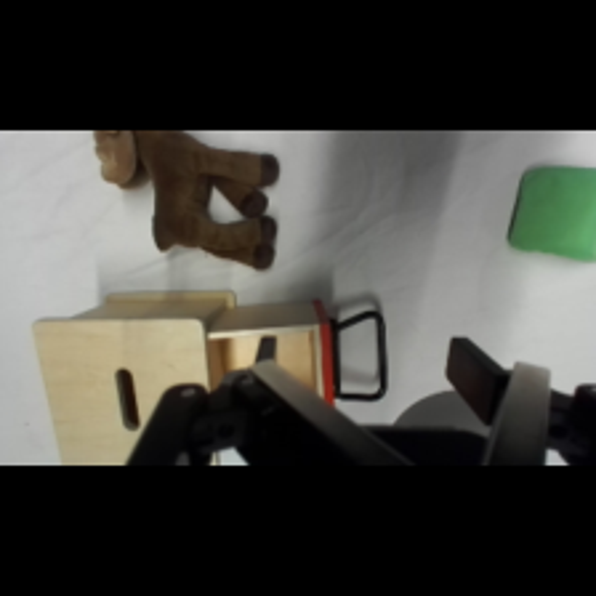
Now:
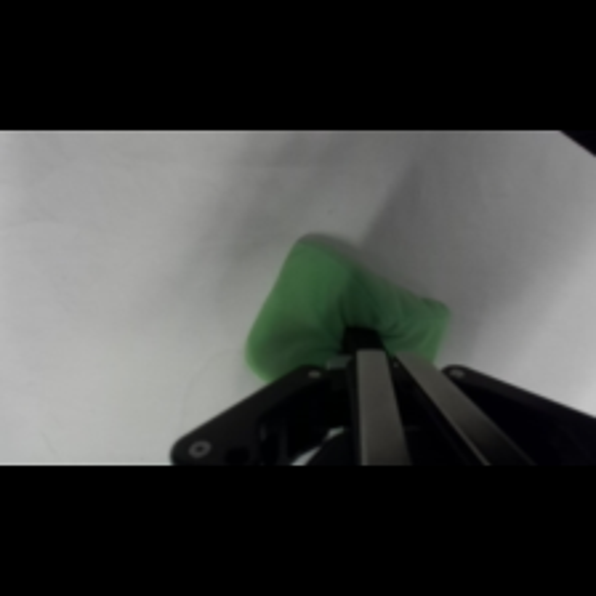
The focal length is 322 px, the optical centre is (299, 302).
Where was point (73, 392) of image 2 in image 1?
[420, 295]
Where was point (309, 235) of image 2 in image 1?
[525, 169]
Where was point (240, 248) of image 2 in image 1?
[489, 191]
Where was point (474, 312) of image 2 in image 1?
out of view
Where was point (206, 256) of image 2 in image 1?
[472, 202]
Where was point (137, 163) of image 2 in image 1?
[427, 169]
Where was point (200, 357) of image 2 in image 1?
[481, 256]
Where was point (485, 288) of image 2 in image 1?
out of view
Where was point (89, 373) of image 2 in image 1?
[426, 283]
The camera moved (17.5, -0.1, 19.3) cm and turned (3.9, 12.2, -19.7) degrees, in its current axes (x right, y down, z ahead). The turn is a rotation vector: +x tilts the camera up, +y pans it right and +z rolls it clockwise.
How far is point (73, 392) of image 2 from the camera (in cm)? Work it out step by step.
Match in image 1: (420, 295)
Lens distortion: small
With the camera's turn undone = (420, 295) rotated by (-3.9, -12.2, 19.7) degrees = (340, 344)
Shift in x = 340 - 73 = 267 px
Pixels from centre = 340 - 299 = 41 px
Depth = (focal length * move right - pixels from centre * move ahead) / shift = (322 * 17.5 - 41 * 19.3) / 267 = (5635 - 791.3) / 267 = 4843.7 / 267 = 18.1 cm
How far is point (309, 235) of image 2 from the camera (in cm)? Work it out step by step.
Match in image 1: (525, 169)
Lens distortion: small
With the camera's turn undone = (525, 169) rotated by (-3.9, -12.2, 19.7) degrees = (456, 269)
Shift in x = 456 - 309 = 147 px
Pixels from centre = 456 - 299 = 157 px
Depth = (focal length * move right - pixels from centre * move ahead) / shift = (322 * 17.5 - 157 * 19.3) / 147 = (5635 - 3030.1) / 147 = 2604.9 / 147 = 17.7 cm
